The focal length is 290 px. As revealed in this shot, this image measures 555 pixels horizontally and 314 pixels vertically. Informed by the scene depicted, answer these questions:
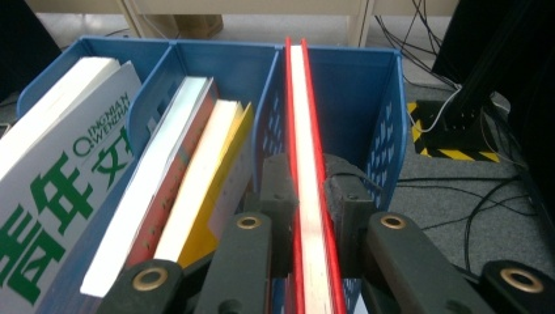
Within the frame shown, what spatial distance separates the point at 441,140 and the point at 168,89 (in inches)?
52.88

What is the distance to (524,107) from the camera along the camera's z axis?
1.150m

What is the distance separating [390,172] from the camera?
0.170m

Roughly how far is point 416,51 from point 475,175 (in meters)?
0.866

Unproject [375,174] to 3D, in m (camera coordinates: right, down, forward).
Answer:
(0.077, 0.014, 0.224)

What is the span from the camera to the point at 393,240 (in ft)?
0.209

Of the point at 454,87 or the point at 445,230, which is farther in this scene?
the point at 454,87

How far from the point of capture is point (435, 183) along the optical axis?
1163mm

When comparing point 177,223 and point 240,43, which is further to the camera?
point 240,43

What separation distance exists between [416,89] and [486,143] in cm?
42.7

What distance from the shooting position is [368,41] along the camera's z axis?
1721 mm

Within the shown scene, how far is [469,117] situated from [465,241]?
55.6 centimetres

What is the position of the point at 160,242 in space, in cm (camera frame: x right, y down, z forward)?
(-7.1, 5.3, 17.4)

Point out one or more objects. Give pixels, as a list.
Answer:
- book (308, 162)

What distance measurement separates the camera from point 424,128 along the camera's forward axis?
1.327 meters

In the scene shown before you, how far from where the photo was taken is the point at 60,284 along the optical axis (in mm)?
205

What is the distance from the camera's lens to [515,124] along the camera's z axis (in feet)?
3.909

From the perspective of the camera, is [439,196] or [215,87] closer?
[215,87]
